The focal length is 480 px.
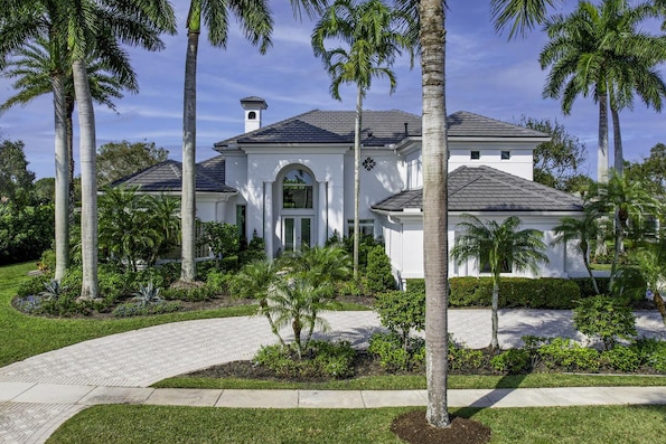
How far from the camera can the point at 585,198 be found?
1707 cm

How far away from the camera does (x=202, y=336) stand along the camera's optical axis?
12.9 meters

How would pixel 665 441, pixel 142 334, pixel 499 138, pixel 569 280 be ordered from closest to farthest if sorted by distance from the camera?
pixel 665 441 < pixel 142 334 < pixel 569 280 < pixel 499 138

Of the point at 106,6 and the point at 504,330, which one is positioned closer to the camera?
the point at 504,330

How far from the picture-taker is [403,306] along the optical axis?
406 inches

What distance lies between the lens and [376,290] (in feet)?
61.4

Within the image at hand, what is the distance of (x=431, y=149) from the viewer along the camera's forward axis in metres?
6.92

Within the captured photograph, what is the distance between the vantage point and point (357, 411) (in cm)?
792

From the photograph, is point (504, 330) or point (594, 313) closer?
point (594, 313)

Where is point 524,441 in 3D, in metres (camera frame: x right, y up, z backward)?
(2.72, -3.12, -6.83)

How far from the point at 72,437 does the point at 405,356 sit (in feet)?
20.4

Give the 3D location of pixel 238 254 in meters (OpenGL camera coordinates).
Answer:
(-4.72, -1.63, -23.99)

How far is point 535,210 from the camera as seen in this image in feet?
57.6

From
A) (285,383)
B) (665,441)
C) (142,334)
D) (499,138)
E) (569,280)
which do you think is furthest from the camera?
(499,138)

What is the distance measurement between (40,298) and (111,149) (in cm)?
3687

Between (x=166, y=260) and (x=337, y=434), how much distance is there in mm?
15867

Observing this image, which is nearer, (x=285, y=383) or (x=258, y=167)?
(x=285, y=383)

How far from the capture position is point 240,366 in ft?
33.9

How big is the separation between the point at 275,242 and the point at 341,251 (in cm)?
1627

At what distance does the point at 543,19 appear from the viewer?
731cm

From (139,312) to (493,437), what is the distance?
453 inches

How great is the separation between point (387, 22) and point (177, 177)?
12.1m

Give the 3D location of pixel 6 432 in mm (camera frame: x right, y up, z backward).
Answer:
(-4925, -3171, -7160)
